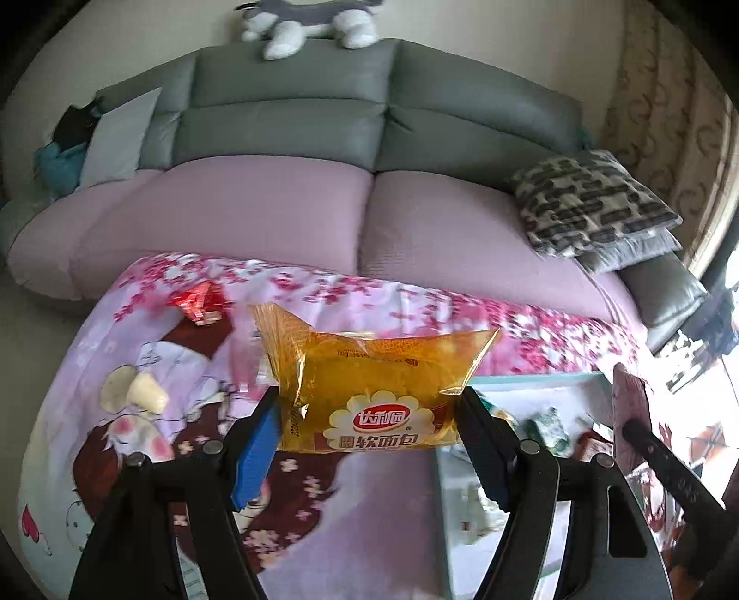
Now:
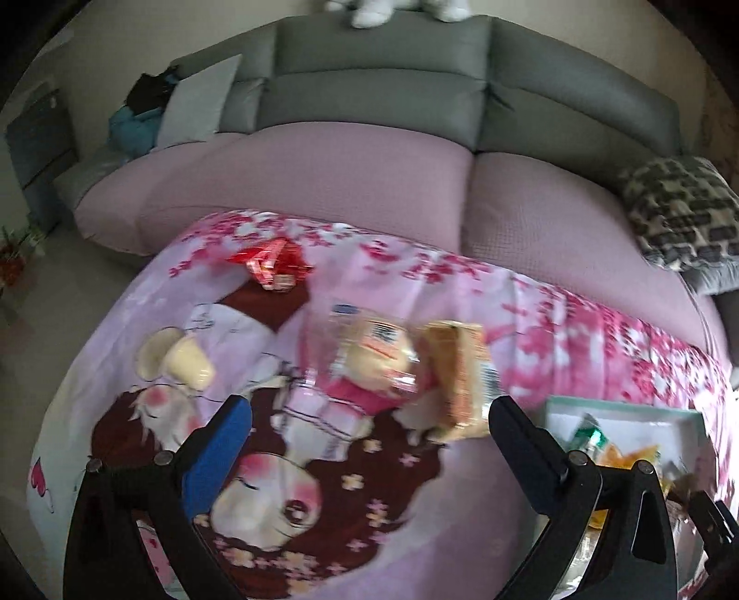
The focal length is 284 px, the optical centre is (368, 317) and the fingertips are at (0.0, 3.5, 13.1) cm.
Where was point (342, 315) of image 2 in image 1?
[260, 338]
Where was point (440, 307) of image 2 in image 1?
[337, 322]
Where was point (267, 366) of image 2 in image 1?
[209, 386]
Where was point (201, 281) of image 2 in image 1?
[143, 323]
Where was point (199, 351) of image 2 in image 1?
[153, 382]
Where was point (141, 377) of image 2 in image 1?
[107, 411]
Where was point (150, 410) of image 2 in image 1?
[120, 438]
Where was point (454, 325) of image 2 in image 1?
[349, 336]
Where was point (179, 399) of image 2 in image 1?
[144, 425]
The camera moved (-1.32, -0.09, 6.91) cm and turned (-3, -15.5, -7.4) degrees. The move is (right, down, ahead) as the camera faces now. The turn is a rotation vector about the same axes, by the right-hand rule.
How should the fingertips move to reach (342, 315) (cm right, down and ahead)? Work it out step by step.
Match in image 1: (260, 338)
Lens distortion: small
Without the rotation = (260, 338) rotated by (3, 15.5, 7.4) degrees = (341, 314)
Shift in x = 341 - 342 = -1 px, too small to triangulate
Estimated depth: about 20.9 cm
Right of the camera = (x - centre x) * depth / focal length = (342 - 368) * 20.9 / 284 = -1.9 cm
Down from the camera = (y - centre y) * depth / focal length = (315 - 317) * 20.9 / 284 = -0.1 cm
From the fingertips = (right, down, depth) - fingertips = (-1.9, -0.1, 20.9) - (0.0, 3.5, 13.1) = (-1.9, -3.6, 7.8) cm
Between the fingers? no
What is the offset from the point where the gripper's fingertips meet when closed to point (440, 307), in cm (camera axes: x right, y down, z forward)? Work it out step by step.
Match in image 1: (337, 322)
Lens distortion: too large to triangulate
Estimated depth: about 26.8 cm
Right of the camera = (x - centre x) * depth / focal length = (440 - 368) * 26.8 / 284 = 6.8 cm
Down from the camera = (y - centre y) * depth / focal length = (307 - 317) * 26.8 / 284 = -0.9 cm
From the fingertips = (right, down, depth) - fingertips = (6.8, -0.9, 26.8) - (0.0, 3.5, 13.1) = (6.8, -4.4, 13.7) cm
Between the fingers? no
